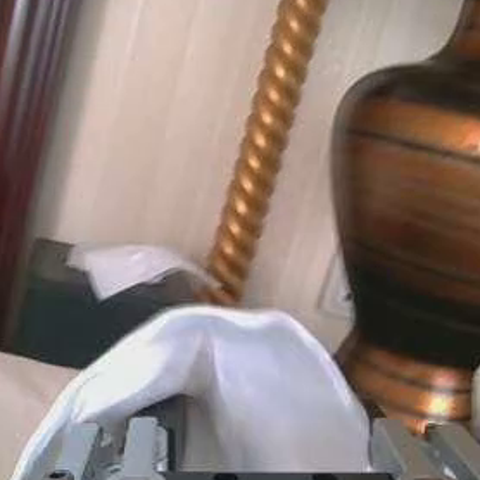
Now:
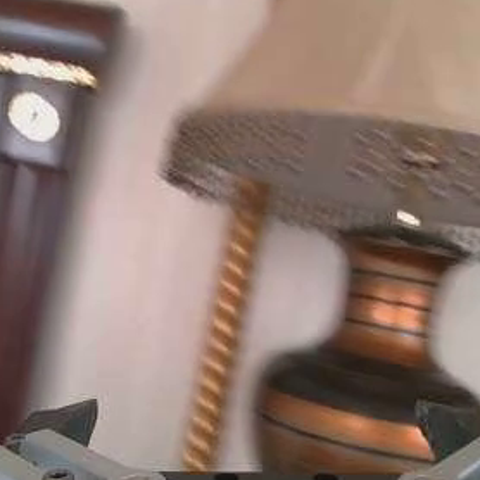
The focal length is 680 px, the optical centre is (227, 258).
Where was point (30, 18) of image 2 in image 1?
out of view
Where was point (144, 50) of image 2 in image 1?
out of view
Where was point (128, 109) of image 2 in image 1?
out of view
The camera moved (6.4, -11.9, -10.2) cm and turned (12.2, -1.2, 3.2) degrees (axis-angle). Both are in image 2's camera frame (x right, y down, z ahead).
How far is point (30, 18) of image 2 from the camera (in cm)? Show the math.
In image 1: out of view, so can't triangulate
Depth: about 68.3 cm
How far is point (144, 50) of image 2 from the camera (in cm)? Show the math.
In image 1: out of view, so can't triangulate
Depth: about 77.4 cm
